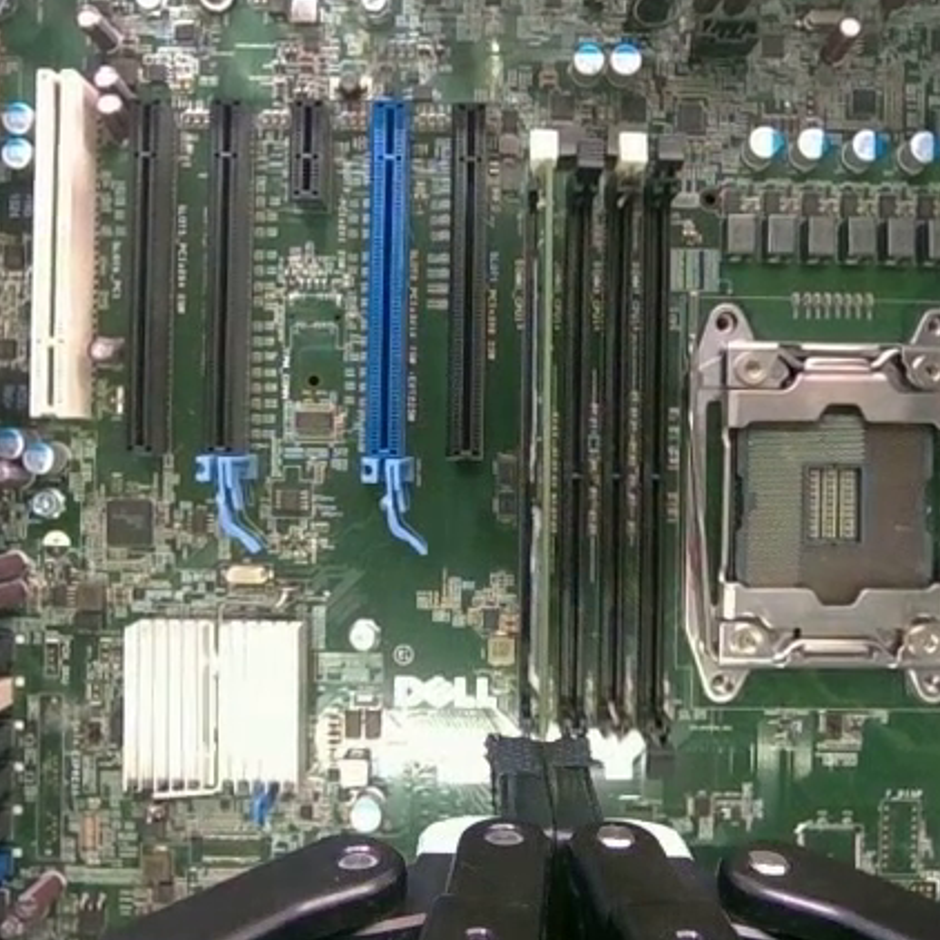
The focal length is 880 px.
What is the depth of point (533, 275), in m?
0.228
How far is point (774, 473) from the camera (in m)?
0.226
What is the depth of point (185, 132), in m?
0.228
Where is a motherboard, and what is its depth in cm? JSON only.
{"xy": [566, 339], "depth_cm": 22.7}
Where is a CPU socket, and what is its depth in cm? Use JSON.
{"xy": [838, 531], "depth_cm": 22.7}
